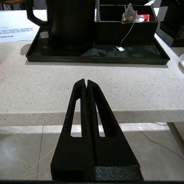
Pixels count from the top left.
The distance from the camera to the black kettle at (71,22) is 0.423 m.
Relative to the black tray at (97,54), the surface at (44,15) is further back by 0.205 m.
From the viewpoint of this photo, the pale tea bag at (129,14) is 0.472 m away.
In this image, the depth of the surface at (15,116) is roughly 0.287 m.
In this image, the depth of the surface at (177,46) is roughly 0.515 m.
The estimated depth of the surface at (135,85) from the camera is 0.360 m.
